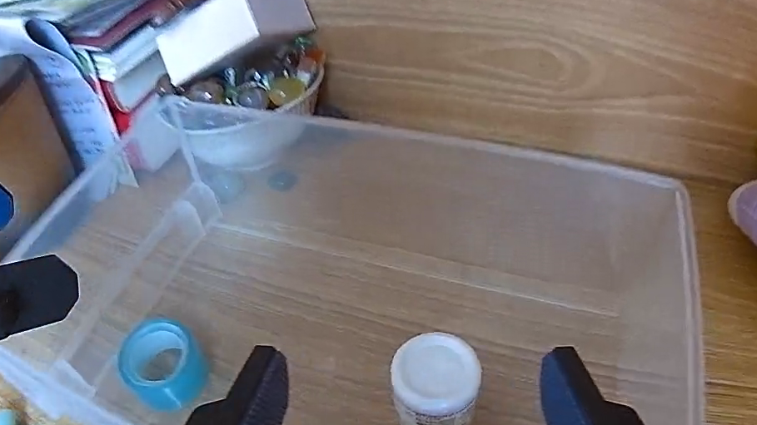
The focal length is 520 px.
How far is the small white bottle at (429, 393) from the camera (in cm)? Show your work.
True span ≈ 2.7 cm
Opposite edges: (393, 393), (477, 393)
Span in pixels = 477 − 393 = 84 px
Distance from the camera = focal length × true span ÷ span in pixels = 520 × 2.7 ÷ 84 = 16.7 cm
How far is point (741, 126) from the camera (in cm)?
27.4
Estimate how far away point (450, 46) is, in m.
0.306
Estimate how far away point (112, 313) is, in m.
0.230
